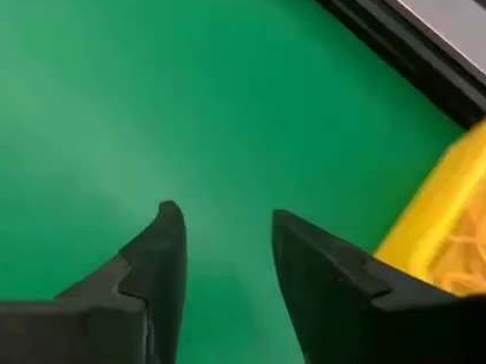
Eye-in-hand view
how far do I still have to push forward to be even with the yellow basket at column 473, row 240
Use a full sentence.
In the pointing direction, the distance still to close between the jaws and the yellow basket at column 473, row 240 is 0.064 m.
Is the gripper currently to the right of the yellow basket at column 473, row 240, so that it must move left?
no
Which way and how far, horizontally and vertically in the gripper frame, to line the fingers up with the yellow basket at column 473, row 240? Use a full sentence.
Aligning the claw with the yellow basket at column 473, row 240 in the gripper frame takes 0.128 m right and 0.048 m down.
